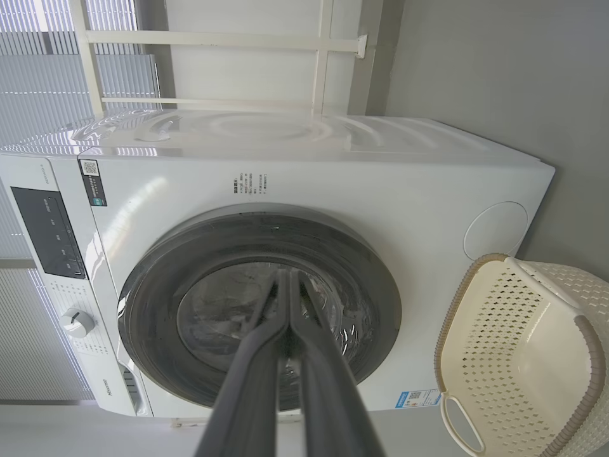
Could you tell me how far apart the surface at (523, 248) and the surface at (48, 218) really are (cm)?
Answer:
77.5
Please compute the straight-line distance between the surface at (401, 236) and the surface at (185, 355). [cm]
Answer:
44.3
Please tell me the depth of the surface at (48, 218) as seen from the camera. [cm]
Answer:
42.1
